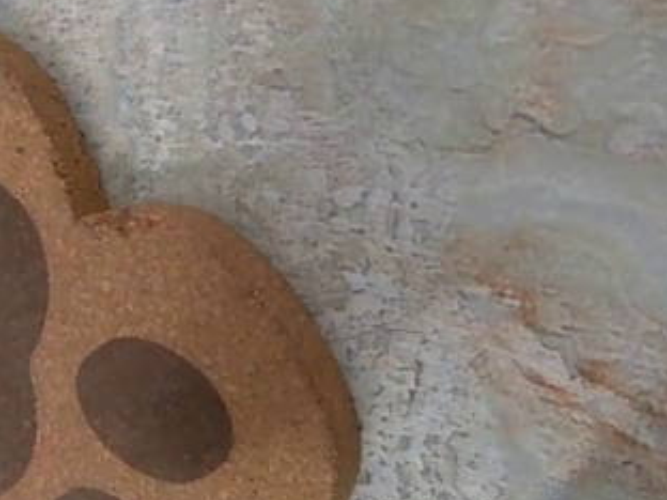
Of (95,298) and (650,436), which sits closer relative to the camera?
(650,436)

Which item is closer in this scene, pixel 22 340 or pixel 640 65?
pixel 640 65

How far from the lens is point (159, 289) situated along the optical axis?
0.105 metres

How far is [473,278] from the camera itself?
92 millimetres

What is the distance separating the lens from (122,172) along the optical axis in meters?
0.110

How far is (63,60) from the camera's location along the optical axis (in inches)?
4.35

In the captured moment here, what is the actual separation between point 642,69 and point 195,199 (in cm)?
5.4

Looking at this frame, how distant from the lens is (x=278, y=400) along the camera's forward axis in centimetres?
10.1

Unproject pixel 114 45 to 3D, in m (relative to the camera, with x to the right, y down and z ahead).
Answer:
(-0.028, -0.026, 0.106)

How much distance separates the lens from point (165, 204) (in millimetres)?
107

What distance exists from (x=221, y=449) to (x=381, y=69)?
0.052 m

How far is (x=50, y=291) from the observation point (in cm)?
11.3

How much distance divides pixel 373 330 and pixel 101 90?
0.155ft

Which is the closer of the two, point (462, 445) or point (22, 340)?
point (462, 445)

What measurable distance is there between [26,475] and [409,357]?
0.064m

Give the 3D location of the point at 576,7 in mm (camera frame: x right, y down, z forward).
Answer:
(23, -23, 81)

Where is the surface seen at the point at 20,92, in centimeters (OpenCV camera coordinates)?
(-4.1, -2.0, 10.8)

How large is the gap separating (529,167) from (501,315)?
1.6cm

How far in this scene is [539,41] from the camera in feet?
0.274

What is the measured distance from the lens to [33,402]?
0.389 ft

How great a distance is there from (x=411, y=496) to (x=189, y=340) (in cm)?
3.4
